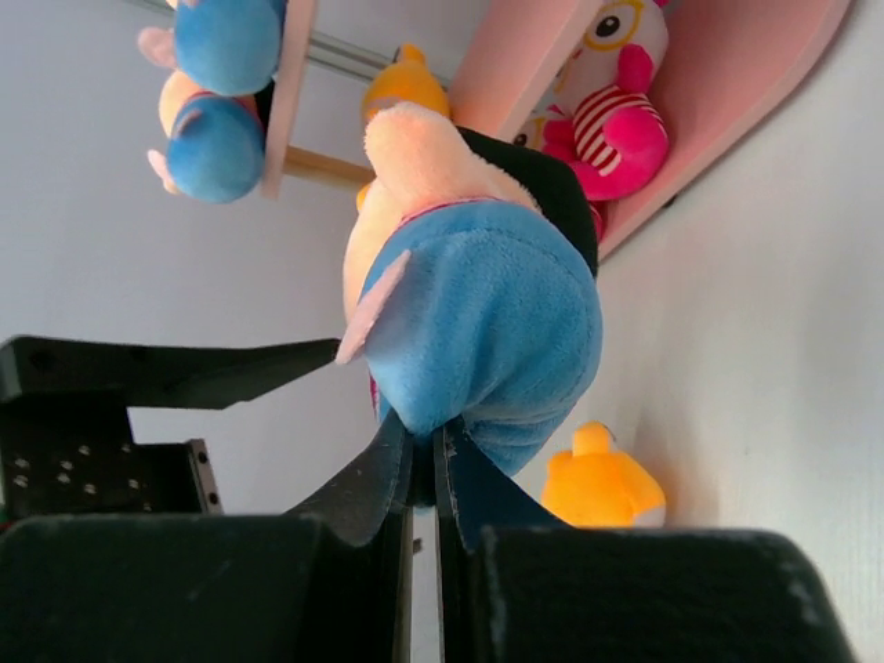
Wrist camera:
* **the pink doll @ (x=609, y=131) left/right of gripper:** Right.
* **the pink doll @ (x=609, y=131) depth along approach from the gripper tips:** 341 mm.
